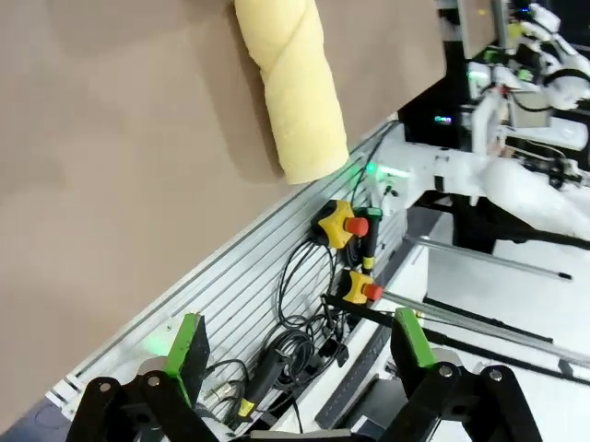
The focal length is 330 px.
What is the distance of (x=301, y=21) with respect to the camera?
0.271 m

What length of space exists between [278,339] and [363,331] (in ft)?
1.138

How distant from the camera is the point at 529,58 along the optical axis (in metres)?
0.584

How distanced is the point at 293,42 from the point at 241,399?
0.642 metres

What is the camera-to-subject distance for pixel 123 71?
23.0cm

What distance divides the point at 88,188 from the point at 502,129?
3.246 m

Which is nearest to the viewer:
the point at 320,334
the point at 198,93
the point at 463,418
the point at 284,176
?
the point at 463,418

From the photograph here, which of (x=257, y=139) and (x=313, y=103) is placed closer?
(x=313, y=103)

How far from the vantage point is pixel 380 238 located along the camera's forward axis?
3.151 feet

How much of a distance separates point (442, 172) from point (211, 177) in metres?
0.636

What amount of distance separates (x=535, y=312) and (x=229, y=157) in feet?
8.686

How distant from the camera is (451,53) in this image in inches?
57.73

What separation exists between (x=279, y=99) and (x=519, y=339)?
695 millimetres

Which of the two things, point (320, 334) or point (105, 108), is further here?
point (320, 334)

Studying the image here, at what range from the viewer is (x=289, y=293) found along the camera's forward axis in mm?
693

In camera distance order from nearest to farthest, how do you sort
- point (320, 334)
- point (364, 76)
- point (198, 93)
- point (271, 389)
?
point (198, 93) < point (364, 76) < point (271, 389) < point (320, 334)

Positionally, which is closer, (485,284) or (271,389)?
(271,389)

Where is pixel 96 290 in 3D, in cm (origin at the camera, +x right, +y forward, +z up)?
(-17.3, 25.4, -5.6)

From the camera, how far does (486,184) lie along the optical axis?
0.678 meters

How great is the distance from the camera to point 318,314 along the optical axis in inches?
31.31

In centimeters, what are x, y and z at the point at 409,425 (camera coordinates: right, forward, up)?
(3.3, 7.9, -5.7)

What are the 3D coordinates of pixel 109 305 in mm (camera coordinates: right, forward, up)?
(-168, 266, -72)

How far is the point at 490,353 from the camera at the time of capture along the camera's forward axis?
49.0cm
